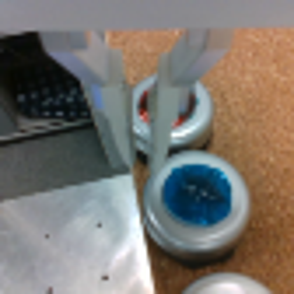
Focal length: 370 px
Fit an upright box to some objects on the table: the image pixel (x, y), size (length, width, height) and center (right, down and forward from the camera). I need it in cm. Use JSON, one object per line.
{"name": "round silver container", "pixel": [176, 239], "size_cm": [6.5, 6.3, 4.1], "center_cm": [3.2, 4.2, 24.0]}

